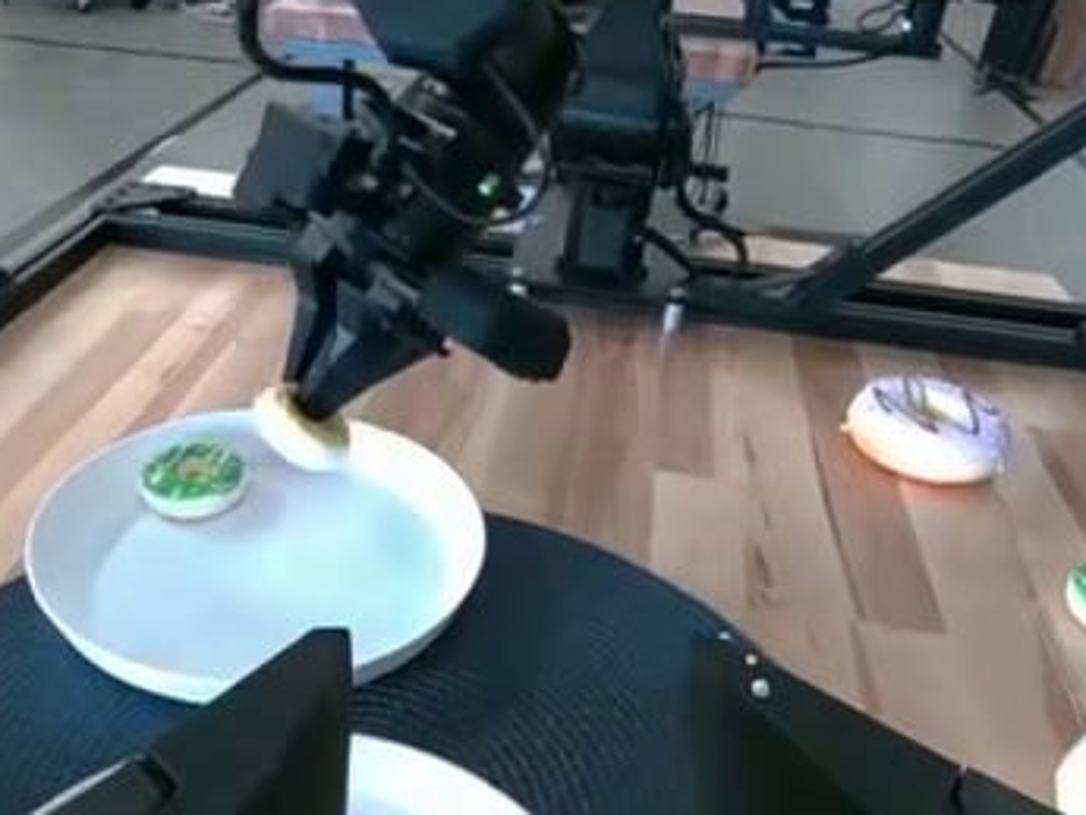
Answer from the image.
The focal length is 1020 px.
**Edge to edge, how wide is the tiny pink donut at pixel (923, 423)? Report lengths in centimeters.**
8 cm.

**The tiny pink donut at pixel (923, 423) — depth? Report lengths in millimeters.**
558 mm.

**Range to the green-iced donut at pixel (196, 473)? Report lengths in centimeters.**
48 cm.

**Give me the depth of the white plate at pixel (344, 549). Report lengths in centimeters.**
47 cm.

